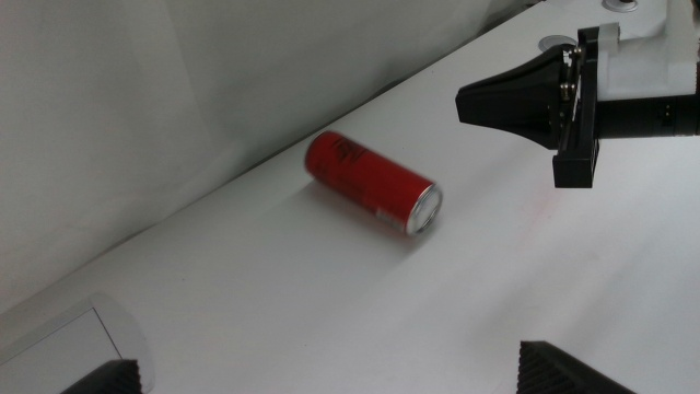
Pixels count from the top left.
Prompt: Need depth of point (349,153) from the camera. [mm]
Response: 464

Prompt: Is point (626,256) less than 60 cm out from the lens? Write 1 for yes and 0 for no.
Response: 1

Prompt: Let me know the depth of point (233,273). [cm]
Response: 46.4

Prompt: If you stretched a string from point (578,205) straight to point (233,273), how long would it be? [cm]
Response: 32.7

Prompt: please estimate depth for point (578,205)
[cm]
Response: 46.2

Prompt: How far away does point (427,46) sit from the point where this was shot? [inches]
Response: 26.4

